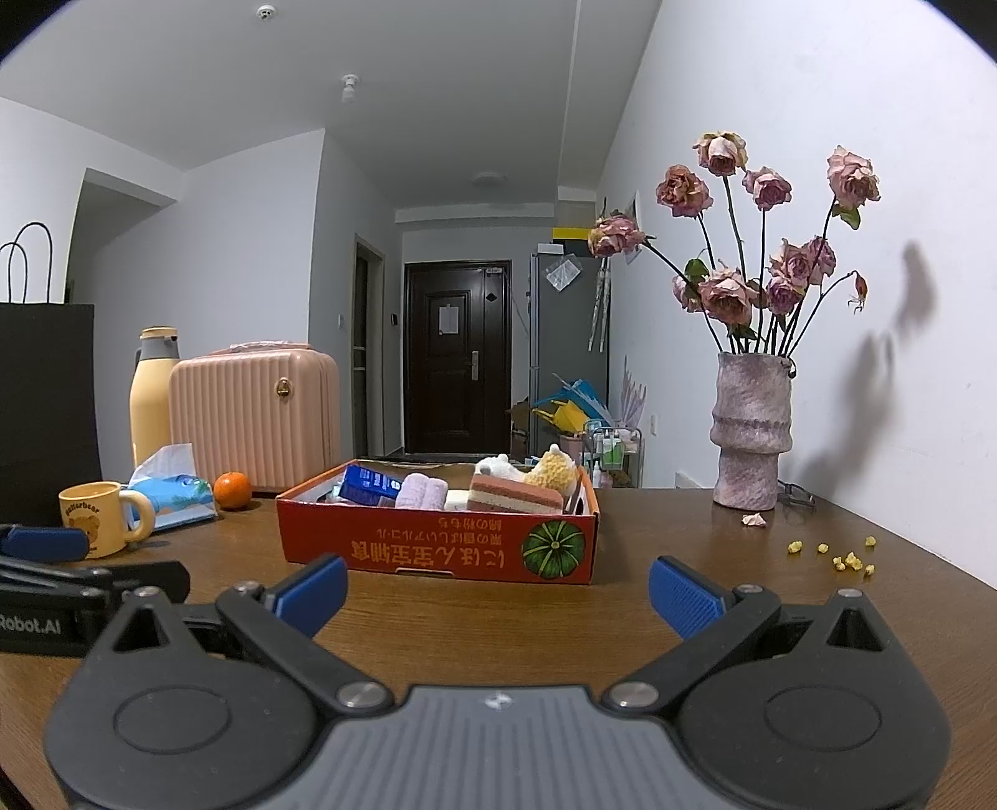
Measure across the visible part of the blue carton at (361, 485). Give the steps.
Real span ≈ 6.6 cm
Edge pixels: (342, 479), (396, 497)
Span in the image = sqrt((396 - 342)^2 + (497 - 479)^2) = 57 px
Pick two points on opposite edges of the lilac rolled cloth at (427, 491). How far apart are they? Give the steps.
Real span ≈ 5.4 cm
Edge pixels: (401, 490), (447, 493)
Span in the image = sqrt((447 - 401)^2 + (493 - 490)^2) = 46 px
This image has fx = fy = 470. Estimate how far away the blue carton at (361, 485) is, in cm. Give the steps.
Distance from the camera = focal length * real span / span in the image = 470 * 6.6 / 57 = 54.4 cm
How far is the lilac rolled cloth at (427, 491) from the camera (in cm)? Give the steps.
Distance from the camera = focal length * real span / span in the image = 470 * 5.4 / 46 = 55.2 cm
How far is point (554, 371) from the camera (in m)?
3.201
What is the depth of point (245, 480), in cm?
64.3
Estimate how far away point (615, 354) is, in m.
2.927
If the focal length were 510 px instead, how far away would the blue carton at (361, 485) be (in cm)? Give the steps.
Distance from the camera = focal length * real span / span in the image = 510 * 6.6 / 57 = 59.1 cm
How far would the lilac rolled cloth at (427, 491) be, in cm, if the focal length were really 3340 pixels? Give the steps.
Distance from the camera = focal length * real span / span in the image = 3340 * 5.4 / 46 = 392.1 cm
